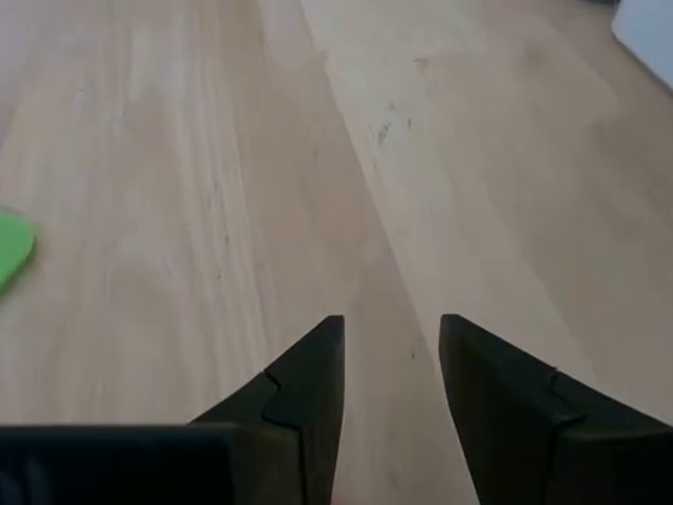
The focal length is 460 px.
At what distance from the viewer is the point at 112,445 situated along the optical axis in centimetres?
3.5

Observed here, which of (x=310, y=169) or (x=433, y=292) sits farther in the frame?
(x=310, y=169)

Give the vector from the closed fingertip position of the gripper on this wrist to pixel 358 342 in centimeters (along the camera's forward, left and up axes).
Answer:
(2.8, 0.7, -0.8)

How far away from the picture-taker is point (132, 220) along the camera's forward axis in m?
0.164

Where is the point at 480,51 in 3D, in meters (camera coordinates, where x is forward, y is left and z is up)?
(0.242, -0.078, 0.108)

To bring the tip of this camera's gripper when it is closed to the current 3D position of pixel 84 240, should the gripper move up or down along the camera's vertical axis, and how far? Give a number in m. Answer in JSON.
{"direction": "up", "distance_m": 0.024}

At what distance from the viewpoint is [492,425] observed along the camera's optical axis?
0.076 metres

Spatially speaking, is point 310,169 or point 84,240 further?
point 310,169

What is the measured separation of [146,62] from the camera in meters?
0.225

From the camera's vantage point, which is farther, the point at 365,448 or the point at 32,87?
the point at 32,87

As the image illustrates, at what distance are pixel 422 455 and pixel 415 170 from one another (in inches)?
4.30

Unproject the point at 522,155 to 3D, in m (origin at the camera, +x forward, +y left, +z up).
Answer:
(0.192, -0.080, 0.042)

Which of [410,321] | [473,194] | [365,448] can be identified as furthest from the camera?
[473,194]

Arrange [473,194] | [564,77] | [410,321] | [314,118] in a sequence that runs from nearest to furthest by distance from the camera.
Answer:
[410,321] → [473,194] → [314,118] → [564,77]

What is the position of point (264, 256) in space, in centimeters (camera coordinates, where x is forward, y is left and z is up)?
(15.6, 2.4, -0.1)

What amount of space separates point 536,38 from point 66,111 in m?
0.244

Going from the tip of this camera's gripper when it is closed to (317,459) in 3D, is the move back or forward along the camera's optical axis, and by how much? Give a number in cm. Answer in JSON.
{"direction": "back", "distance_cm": 4.0}

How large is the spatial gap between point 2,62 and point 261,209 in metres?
0.161

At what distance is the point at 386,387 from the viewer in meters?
0.129

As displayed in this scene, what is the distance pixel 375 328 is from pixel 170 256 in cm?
7.3

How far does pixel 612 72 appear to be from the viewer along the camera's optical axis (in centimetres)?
23.5

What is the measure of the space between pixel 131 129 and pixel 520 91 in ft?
0.595

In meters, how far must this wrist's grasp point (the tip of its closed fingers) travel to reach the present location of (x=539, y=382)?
0.043

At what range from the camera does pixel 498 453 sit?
0.241 ft

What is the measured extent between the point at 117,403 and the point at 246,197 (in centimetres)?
8.2

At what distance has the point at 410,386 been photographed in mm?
129

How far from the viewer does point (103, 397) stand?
12.5 cm
